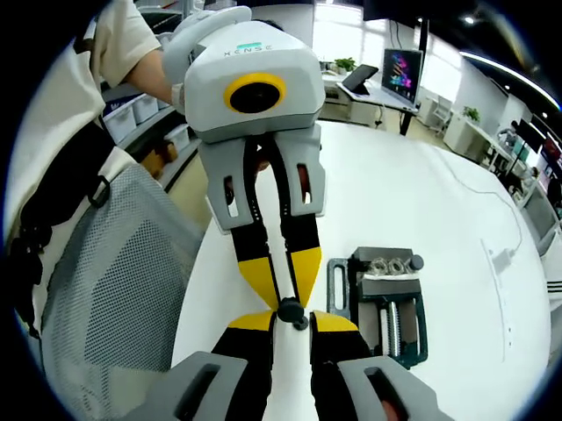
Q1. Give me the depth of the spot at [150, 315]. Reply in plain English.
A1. The range from the camera to the spot at [150, 315] is 17.0 cm.

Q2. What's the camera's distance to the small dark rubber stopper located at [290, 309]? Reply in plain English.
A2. From the lens, the small dark rubber stopper located at [290, 309] is about 11.7 cm away.

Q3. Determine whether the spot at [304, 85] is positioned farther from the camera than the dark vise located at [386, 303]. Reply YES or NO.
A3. NO.

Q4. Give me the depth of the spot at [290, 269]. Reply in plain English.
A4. The image puts the spot at [290, 269] at a depth of 12.2 cm.

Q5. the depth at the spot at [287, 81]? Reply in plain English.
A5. The distance from the camera to the spot at [287, 81] is 6.6 cm.

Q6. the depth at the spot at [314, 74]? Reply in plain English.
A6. The spot at [314, 74] has a depth from the camera of 6.7 cm.

